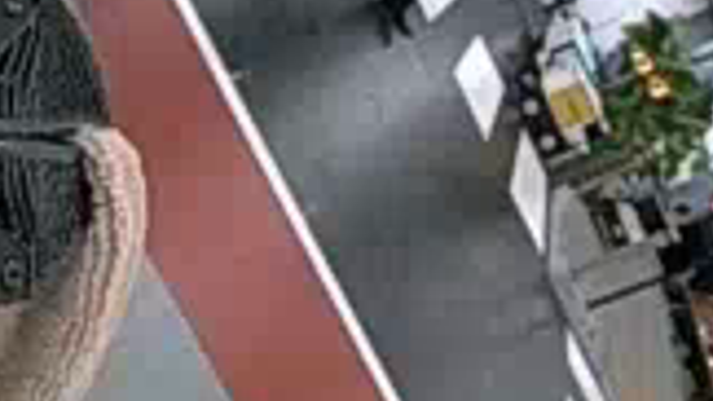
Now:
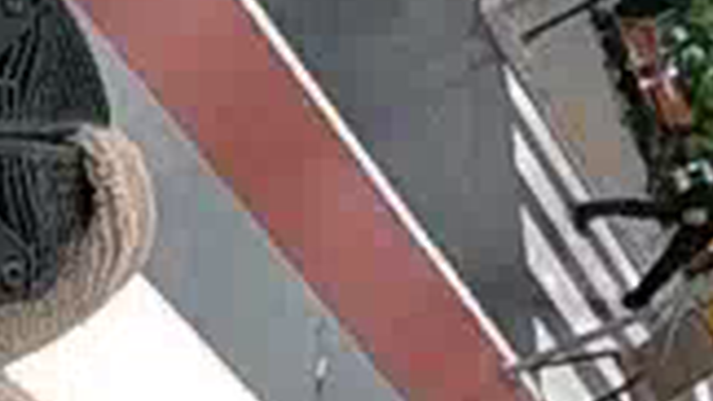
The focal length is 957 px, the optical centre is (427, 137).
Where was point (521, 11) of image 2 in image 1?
[590, 277]
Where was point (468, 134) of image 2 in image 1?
[519, 398]
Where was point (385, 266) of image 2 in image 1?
out of view
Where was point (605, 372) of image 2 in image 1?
out of view
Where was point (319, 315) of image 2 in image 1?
out of view
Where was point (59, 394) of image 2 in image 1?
out of view
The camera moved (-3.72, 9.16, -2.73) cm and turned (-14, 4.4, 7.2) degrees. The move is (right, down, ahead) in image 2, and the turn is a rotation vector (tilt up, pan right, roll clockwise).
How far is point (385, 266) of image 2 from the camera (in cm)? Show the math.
Same point in image 1: out of view, so can't triangulate
Depth by eye ~ 312.2 cm
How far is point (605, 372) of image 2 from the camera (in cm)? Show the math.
Same point in image 1: out of view, so can't triangulate
Depth by eye ~ 478.1 cm
